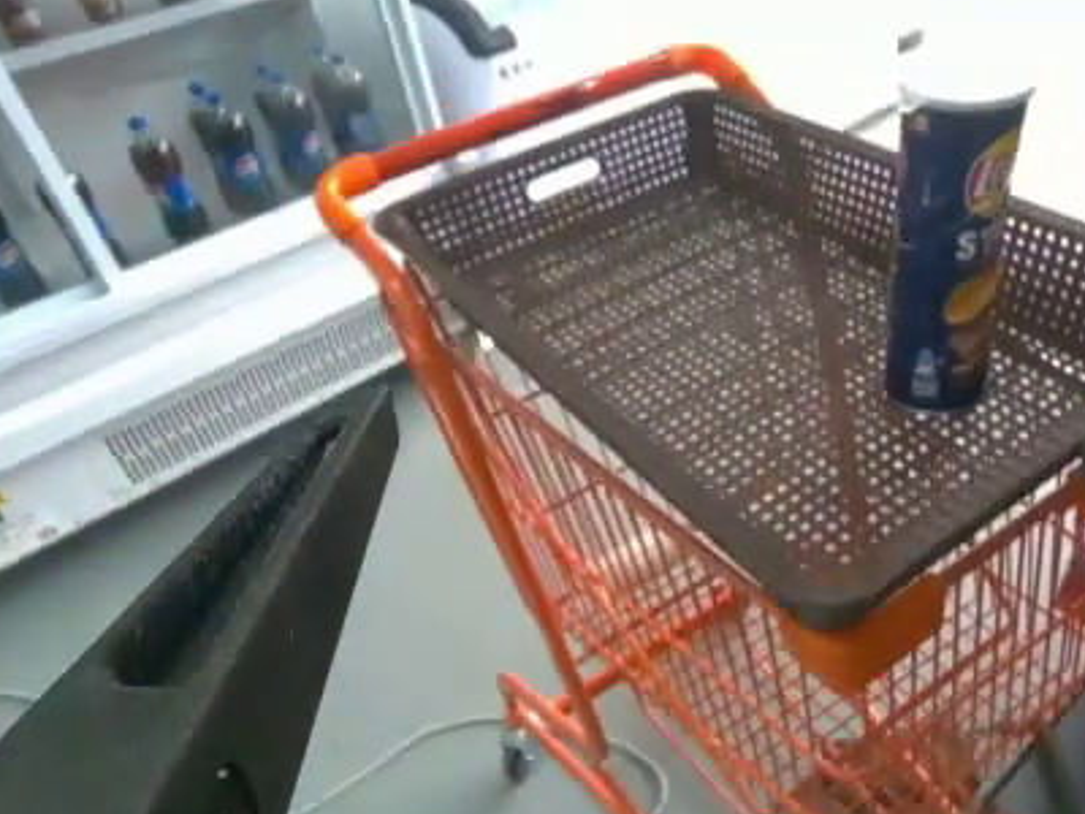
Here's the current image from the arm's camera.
### the can at (x=956, y=234) how wide
Give it in meters. Leave out the unit.
0.055

### the depth at the can at (x=956, y=234) (meters)? Leave out the unit.
0.478

